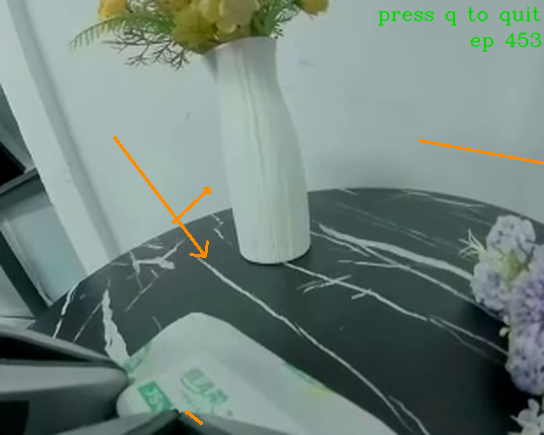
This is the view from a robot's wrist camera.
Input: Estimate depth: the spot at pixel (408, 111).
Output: 499 mm
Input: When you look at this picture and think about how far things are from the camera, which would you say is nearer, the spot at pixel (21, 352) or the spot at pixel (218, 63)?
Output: the spot at pixel (21, 352)
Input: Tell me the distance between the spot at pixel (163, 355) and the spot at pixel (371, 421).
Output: 123 mm
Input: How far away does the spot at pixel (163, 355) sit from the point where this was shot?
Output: 138 mm
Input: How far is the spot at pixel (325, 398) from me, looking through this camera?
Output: 113 mm
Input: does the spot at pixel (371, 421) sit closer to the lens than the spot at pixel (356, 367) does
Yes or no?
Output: yes
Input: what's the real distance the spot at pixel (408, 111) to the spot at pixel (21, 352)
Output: 624 mm
